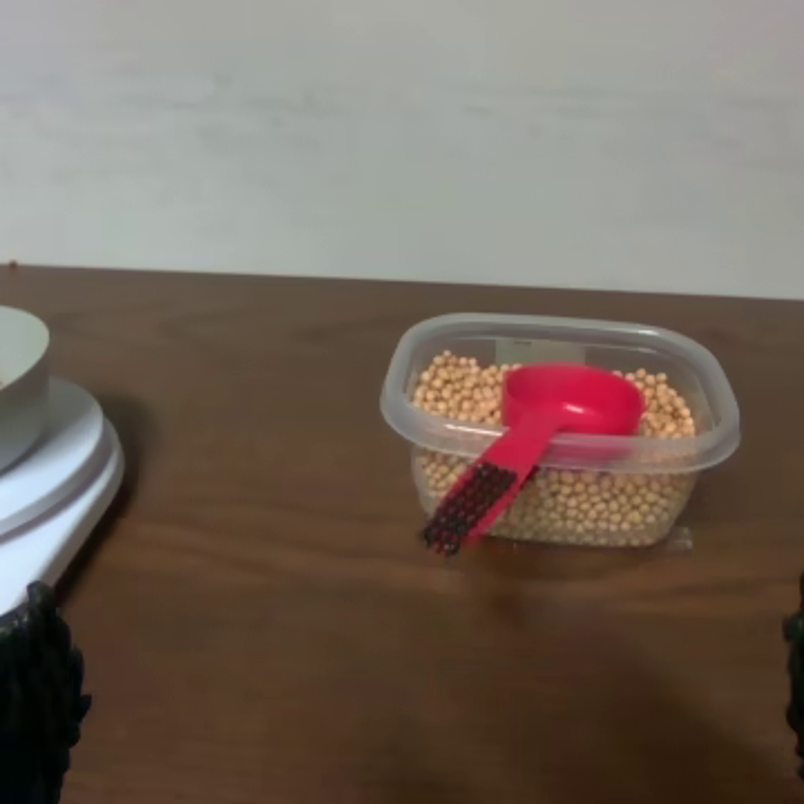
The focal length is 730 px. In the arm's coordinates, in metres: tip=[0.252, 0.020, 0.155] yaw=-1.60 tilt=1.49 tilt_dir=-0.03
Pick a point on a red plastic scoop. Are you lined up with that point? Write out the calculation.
Red plastic scoop: at (581, 405)
Spot straight below the gripper: below the image
Offset right in the image ≈ 0.073 m
Offset up in the image ≈ 0.225 m
Image right, in the arm's axes = (cos(yaw), sin(yaw)) = (cos(-1.60), sin(-1.60)) = (-0.029, -1.000)
Image up, in the arm's axes = (-sin(yaw), cos(yaw)) = (1.000, -0.029)
Move = offset right × image right + offset up × image up = 0.073 × (-0.029, -1.000) + 0.225 × (1.000, -0.029) = (0.223, -0.080) m
Goal = tip + move = (0.252, 0.020) + (0.223, -0.080) = (0.475, -0.060) m
Length of the move = √(0.223² + (-0.080)²) = 0.237 m
Lined up (within 0.02 m)? 0.237 ≥ 0.02, so no
